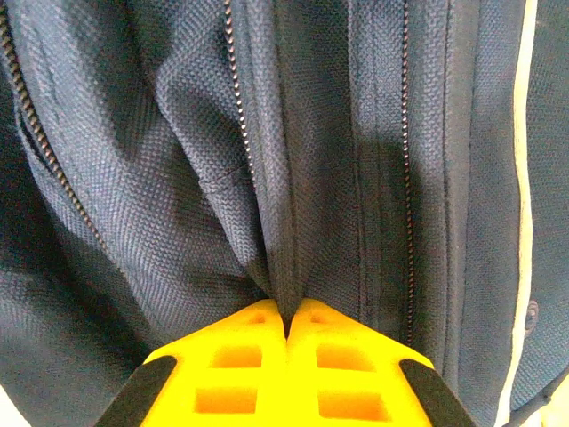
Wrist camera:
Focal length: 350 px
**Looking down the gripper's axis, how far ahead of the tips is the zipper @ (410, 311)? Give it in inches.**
0.4 in

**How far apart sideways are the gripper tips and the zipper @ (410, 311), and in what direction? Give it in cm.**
right 3.8 cm

